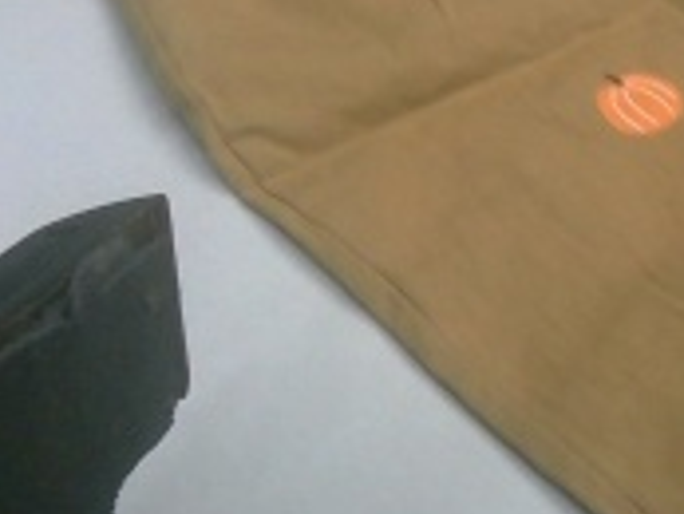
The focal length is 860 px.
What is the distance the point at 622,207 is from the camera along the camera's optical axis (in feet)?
0.701

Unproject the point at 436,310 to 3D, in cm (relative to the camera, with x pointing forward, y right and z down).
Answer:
(19.7, 2.2, 1.2)

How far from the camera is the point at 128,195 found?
226mm

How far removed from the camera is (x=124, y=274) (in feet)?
0.257

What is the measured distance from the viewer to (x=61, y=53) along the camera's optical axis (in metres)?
0.264

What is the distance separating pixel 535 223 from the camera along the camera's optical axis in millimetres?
212

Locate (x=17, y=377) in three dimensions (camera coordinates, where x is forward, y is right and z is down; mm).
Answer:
(67, -22, 8)

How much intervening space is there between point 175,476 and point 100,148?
0.098 metres

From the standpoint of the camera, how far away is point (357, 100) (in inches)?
9.53

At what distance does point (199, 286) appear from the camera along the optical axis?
8.13 inches

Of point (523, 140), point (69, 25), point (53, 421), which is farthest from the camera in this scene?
point (69, 25)

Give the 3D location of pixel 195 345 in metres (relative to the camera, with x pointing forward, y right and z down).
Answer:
(0.196, -0.030, 0.019)

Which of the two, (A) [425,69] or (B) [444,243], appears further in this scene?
(A) [425,69]

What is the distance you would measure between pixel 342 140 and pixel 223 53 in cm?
5.0

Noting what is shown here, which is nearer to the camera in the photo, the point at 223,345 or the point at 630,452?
the point at 630,452

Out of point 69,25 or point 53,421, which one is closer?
point 53,421

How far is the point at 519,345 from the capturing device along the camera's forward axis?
0.189 meters

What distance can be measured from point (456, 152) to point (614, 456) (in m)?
0.094

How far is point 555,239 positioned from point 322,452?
77 millimetres

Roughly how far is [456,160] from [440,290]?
0.044 m

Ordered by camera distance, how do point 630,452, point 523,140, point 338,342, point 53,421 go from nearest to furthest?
point 53,421 → point 630,452 → point 338,342 → point 523,140

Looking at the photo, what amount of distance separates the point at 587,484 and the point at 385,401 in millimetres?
45

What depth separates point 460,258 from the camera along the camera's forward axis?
0.206m
